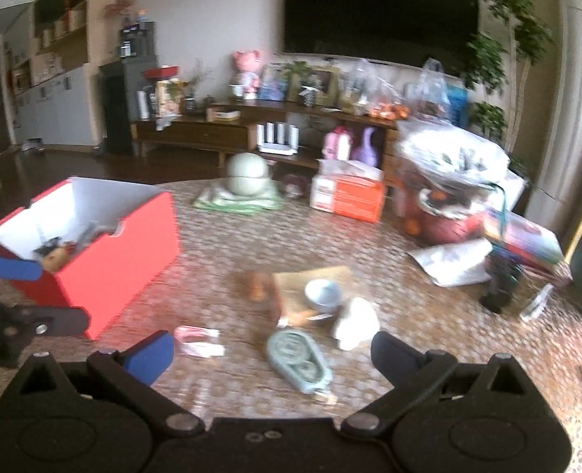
- whether the spot at (319,225) is farther from the viewer than the spot at (296,319)
Reply YES or NO.
- YES.
- please estimate depth for the spot at (107,61)
- It's roughly 2.25 m from the lens.
- Please identify which of the spot at (126,38) and the spot at (89,155) is nearest the camera.
- That's the spot at (126,38).
